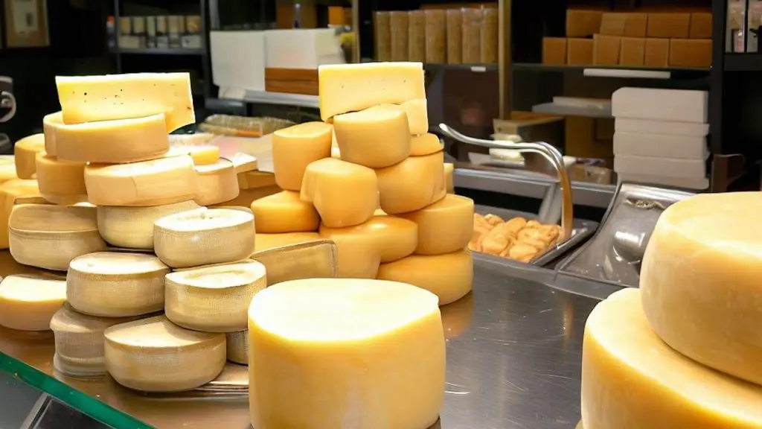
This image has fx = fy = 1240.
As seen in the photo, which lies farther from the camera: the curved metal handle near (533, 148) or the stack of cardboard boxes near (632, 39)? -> the stack of cardboard boxes
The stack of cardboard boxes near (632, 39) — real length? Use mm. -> approx. 623 mm
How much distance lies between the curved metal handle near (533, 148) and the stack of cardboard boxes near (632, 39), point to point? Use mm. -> approx. 1363 mm
